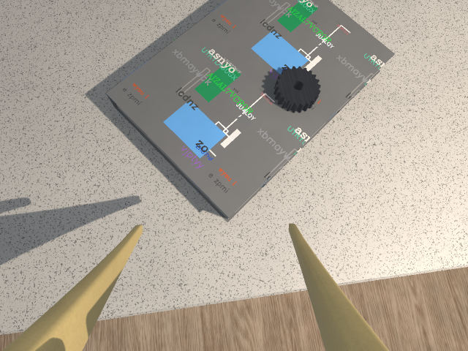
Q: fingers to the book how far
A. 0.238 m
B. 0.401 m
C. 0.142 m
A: C
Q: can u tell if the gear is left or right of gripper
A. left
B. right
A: B
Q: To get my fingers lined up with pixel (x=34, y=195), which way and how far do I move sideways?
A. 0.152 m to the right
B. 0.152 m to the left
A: B
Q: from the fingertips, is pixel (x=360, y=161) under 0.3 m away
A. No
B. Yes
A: B
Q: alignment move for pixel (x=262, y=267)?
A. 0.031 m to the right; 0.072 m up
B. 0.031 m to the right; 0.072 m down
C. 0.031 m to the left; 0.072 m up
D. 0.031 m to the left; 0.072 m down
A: B
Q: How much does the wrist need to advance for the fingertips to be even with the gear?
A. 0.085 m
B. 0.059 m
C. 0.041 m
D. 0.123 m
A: D
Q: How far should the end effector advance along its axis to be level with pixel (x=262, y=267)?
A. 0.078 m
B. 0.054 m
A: A
